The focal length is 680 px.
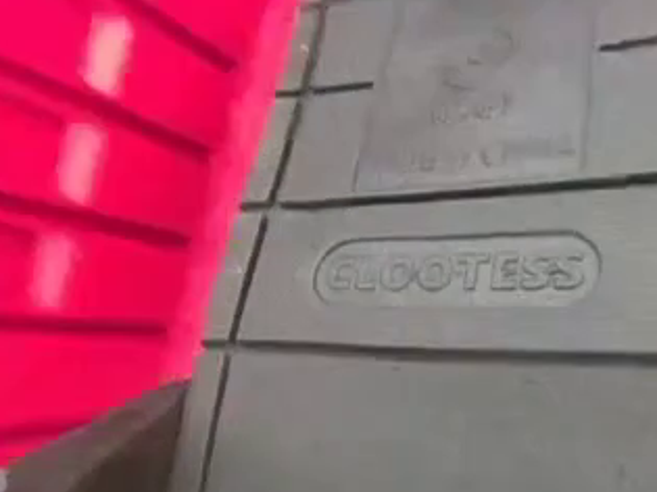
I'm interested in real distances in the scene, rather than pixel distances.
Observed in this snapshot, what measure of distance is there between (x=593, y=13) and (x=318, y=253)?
50 mm

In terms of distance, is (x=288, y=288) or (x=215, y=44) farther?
(x=215, y=44)

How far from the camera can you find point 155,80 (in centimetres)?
21.3

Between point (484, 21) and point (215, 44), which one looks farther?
point (215, 44)

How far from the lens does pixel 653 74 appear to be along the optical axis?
8.3cm

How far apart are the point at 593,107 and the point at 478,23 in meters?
0.023

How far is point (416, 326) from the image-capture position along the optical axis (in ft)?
0.281

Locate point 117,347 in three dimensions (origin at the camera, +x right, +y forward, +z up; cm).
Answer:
(-6.7, 22.1, -3.3)

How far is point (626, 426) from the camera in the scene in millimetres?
70

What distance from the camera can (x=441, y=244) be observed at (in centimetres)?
8.8

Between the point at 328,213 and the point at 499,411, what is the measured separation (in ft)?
0.124

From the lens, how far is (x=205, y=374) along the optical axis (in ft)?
0.320

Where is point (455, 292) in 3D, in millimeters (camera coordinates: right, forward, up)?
(16, 85, -6)

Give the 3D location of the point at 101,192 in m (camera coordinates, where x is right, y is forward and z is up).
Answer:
(-0.066, 0.205, 0.015)

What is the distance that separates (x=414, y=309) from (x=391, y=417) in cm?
1.4

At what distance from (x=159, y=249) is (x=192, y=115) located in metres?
0.045

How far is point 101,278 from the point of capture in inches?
8.29

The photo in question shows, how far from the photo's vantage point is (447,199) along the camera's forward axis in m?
0.090

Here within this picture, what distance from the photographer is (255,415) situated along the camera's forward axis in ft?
0.299

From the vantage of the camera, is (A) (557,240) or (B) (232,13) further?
(B) (232,13)

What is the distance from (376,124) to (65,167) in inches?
4.82
